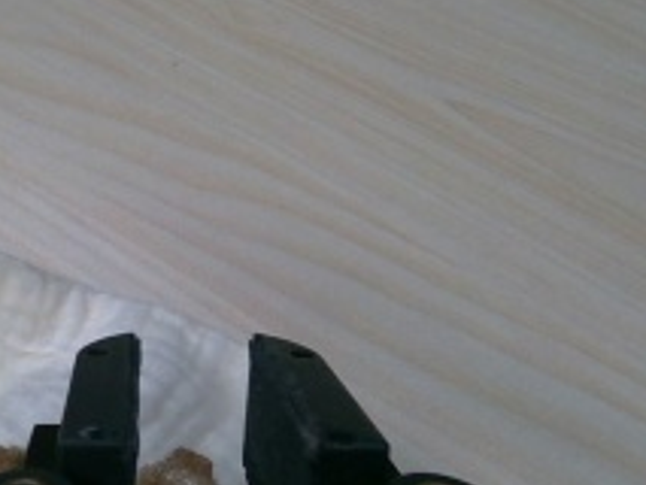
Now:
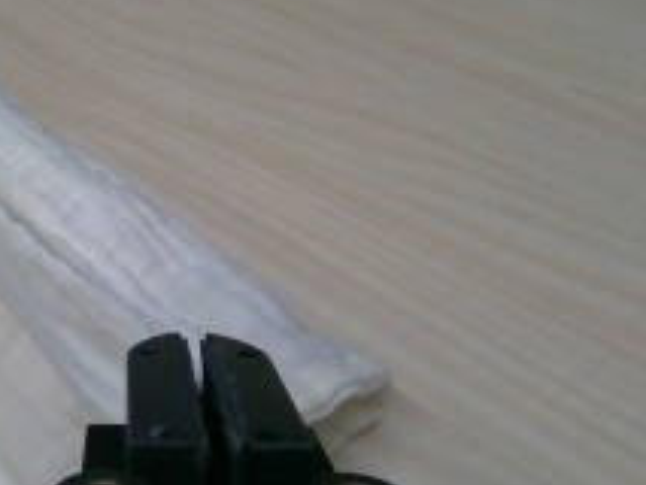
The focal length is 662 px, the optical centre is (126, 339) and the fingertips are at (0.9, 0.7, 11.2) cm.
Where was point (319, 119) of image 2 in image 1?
[144, 147]
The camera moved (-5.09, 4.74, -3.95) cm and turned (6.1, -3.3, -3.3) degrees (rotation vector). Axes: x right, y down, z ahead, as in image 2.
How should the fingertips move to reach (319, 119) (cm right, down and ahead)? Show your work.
Same point in image 1: (144, 147)
Lens distortion: small
With the camera's turn undone = (144, 147) rotated by (-6.1, 3.3, 3.3) degrees = (190, 223)
Shift in x = 190 - 319 = -129 px
Pixels from centre = 190 - 126 = 64 px
Depth = (focal length × move right - pixels from centre × move ahead) / shift = (662 × (-5.09) - 64 × (-3.95)) / (-129) = (-3369.58 - (-252.8)) / (-129) = -3116.78 / (-129) = 24.2 cm
Right of the camera = (x - centre x) × depth / focal length = (319 - 126) × 24.2 / 662 = 7.1 cm
Down from the camera = (y - centre y) × depth / focal length = (119 - 339) × 24.2 / 662 = -8.0 cm
Offset = (right, down, depth) - fingertips = (7.1, -8.0, 24.2) - (0.9, 0.7, 11.2) = (6.2, -8.7, 13.0) cm
Between the fingers? no
